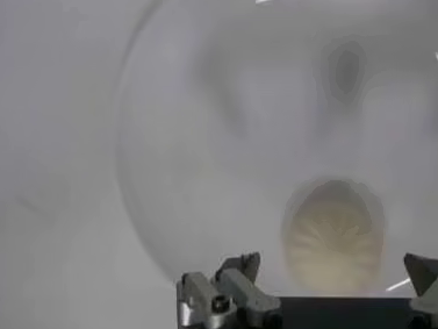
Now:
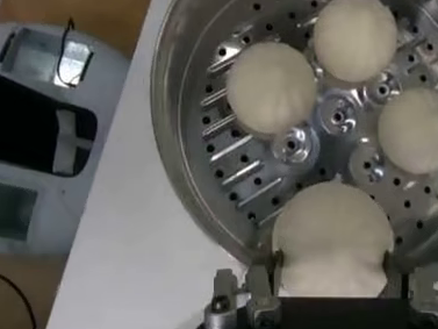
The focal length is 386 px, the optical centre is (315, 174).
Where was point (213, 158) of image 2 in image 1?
out of view
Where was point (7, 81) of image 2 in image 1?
out of view
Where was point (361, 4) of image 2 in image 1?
out of view
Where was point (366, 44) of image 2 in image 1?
out of view
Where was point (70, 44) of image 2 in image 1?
out of view
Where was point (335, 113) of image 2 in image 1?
out of view
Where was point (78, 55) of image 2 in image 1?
out of view
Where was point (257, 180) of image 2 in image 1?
out of view
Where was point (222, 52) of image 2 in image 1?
out of view
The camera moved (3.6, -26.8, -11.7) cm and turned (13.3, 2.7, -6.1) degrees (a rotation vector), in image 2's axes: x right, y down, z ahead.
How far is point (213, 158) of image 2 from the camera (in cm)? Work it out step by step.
Same point in image 1: out of view, so can't triangulate
Depth by eye ≈ 33.5 cm
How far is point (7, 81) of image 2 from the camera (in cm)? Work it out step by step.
Same point in image 1: out of view, so can't triangulate
Depth by eye ≈ 77.3 cm
